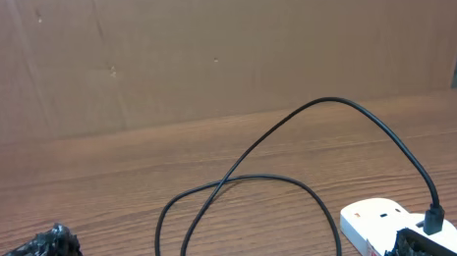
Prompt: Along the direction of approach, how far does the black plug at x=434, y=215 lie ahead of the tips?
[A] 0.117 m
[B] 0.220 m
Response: [A] 0.117 m

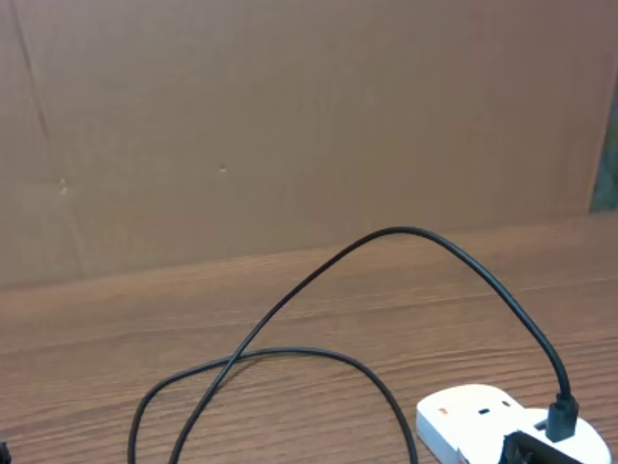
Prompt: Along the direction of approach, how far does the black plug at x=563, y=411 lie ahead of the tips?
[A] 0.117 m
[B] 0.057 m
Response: [A] 0.117 m

